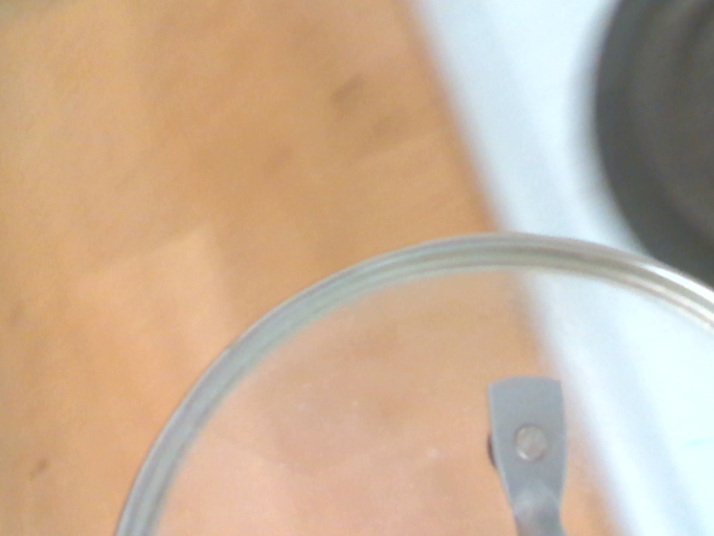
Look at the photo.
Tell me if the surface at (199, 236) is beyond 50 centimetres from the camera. nope
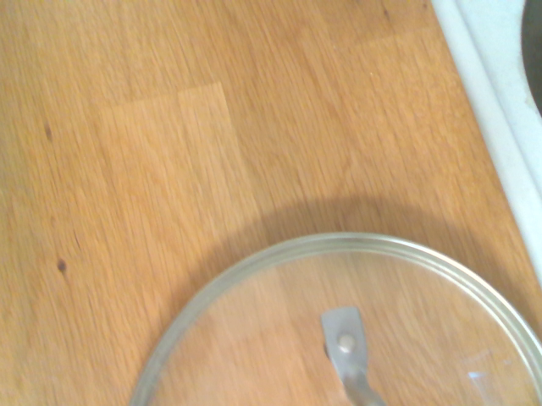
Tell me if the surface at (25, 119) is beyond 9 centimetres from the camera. yep
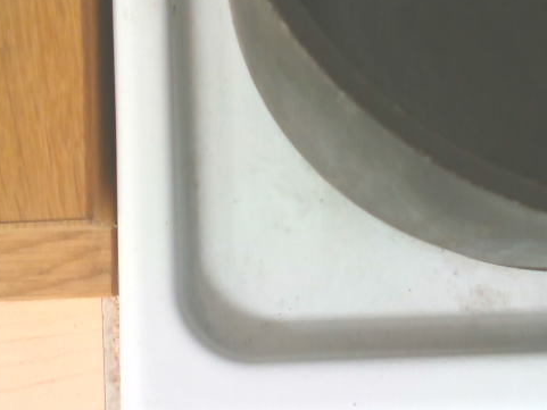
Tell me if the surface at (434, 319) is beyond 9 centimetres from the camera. yep
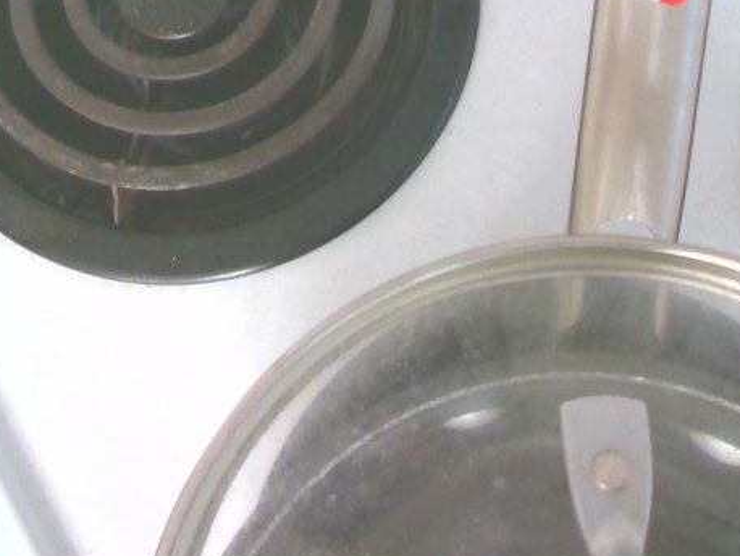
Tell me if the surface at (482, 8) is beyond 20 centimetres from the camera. yep
